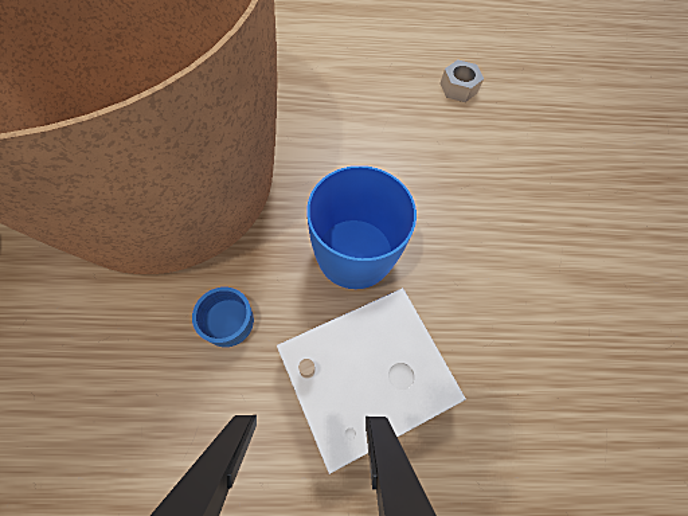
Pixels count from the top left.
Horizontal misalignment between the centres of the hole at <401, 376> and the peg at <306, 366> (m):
0.068
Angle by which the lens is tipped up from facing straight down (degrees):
24
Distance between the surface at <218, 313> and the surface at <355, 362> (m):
0.124
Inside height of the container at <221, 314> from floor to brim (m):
0.020
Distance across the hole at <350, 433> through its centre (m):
0.008
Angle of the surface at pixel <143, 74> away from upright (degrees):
10
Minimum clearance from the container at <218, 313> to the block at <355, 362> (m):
0.030
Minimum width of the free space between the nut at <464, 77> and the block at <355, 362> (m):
0.252
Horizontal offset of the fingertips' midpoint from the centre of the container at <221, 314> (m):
0.113
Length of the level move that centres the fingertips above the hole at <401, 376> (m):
0.069
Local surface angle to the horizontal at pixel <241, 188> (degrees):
83
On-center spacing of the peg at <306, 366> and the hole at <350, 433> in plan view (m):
0.052
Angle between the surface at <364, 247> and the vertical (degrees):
90
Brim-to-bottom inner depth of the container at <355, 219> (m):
0.074
